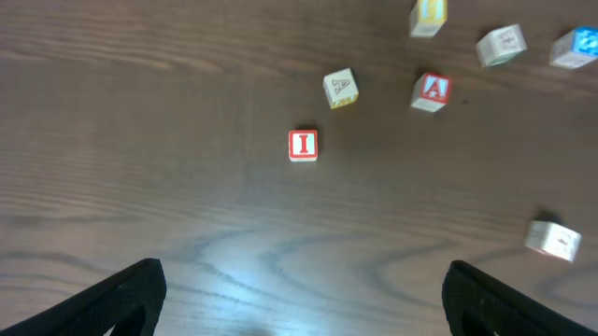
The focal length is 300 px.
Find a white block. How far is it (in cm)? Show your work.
Location: (553, 239)
Edge pixels: (548, 254), (558, 224)
Size in pixels = sqrt((558 - 548)^2 + (254 - 224)^2) = 32 px
Real size: about 3.3 cm
Distance = focal length * real size / size in pixels = 300 * 3.3 / 32 = 30.9 cm
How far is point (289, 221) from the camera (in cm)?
34.5
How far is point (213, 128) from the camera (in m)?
0.358
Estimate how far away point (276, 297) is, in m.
0.337
